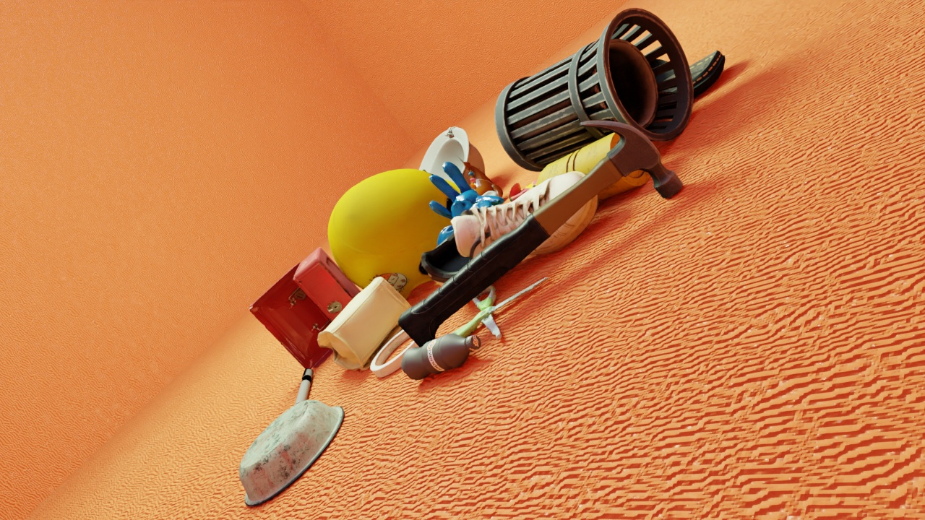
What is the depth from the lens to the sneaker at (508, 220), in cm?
79.3
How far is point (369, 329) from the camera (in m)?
0.926
